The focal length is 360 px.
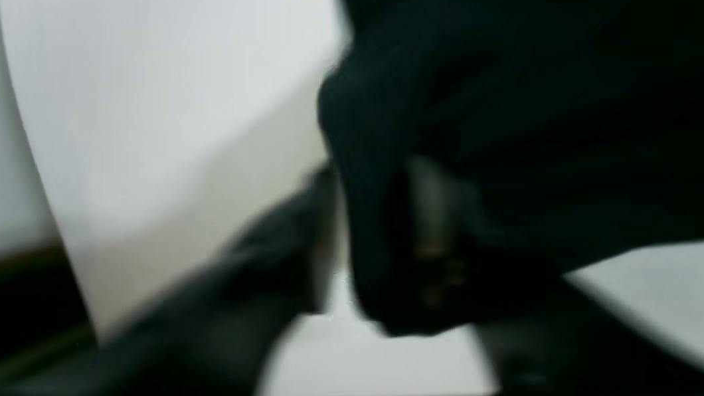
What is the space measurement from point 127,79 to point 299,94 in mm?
125

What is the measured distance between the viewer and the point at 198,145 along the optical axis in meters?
0.225

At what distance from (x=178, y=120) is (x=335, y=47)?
11.3cm

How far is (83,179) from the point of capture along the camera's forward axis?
277mm

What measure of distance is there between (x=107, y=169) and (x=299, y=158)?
0.508 feet

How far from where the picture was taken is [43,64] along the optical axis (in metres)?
0.266

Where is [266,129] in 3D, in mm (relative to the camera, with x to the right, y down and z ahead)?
(-46, -37, 202)

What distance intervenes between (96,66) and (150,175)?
0.078 m

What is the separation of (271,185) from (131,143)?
11.1cm

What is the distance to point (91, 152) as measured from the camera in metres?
0.266

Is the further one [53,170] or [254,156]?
[53,170]

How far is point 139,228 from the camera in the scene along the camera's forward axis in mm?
262

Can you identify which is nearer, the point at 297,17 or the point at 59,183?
the point at 297,17

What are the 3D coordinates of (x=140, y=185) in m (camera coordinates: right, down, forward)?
(-0.140, -0.008, 0.253)

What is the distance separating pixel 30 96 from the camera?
11.01 inches

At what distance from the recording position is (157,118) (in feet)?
0.768

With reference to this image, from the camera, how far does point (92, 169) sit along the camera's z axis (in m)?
0.269

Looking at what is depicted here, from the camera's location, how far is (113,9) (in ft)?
0.759

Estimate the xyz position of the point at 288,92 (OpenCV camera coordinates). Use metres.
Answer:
(-0.032, -0.055, 0.192)

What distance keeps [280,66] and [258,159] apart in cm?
5.2
